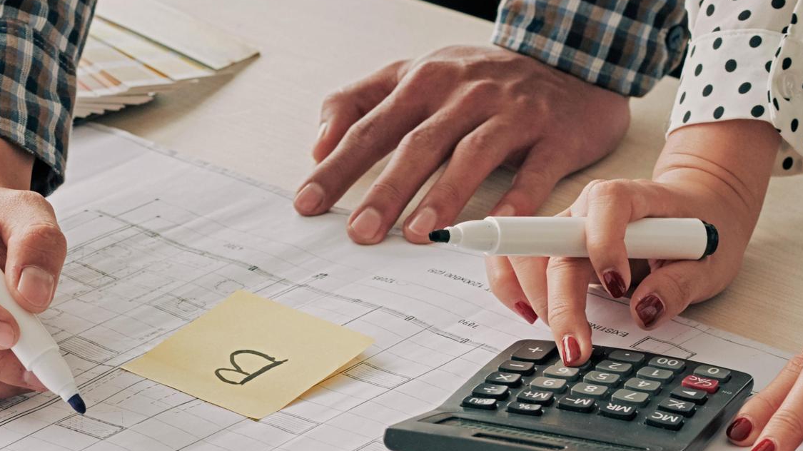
Could you tell me the width of the white marker pen near column 575, row 235, in centimetres?
Answer:
around 1.8 cm
Please, the length of the white marker pen near column 575, row 235, in centimetres?
Answer:
around 13.5 cm
Please tell me the depth of the white marker pen near column 575, row 235 as seen from the camera. Measure in centimetres.
Answer:
around 108.5 cm
